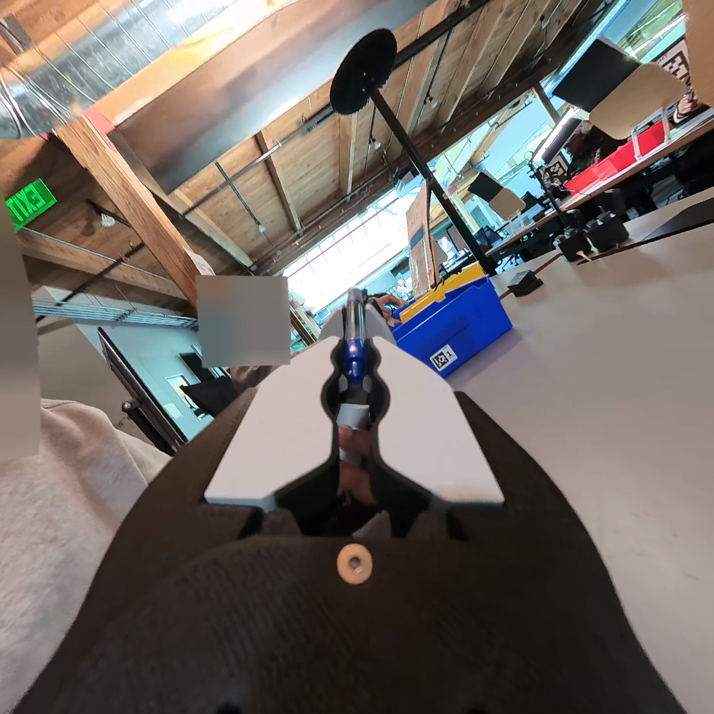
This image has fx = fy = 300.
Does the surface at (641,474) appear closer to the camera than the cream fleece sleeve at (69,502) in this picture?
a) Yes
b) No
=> a)
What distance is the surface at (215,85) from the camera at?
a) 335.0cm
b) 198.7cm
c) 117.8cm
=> b)
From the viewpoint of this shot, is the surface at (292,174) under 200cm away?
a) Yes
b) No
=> b)
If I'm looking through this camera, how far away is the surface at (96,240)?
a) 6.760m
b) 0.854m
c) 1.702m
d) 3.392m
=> d)
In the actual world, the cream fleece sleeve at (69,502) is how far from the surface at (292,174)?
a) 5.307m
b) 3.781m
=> a)
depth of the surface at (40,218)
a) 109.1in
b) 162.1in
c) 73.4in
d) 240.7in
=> a)
